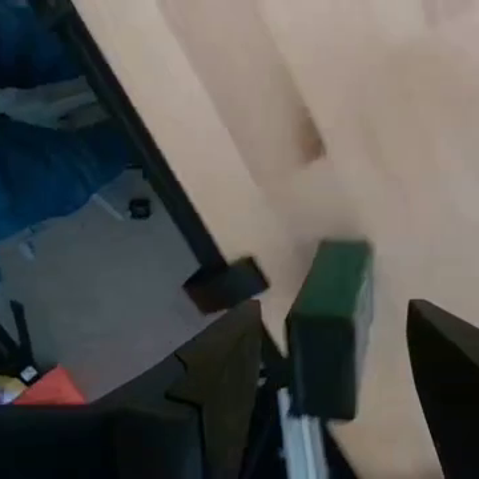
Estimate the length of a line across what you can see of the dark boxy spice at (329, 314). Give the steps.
True span: about 9.7 cm
Endpoints: (313, 415), (341, 239)
Apparent span = sqrt((341 - 313)^2 + (415 - 239)^2) = 178 px
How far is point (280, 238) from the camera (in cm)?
26.1
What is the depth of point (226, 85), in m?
0.23
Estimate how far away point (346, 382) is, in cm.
18.8
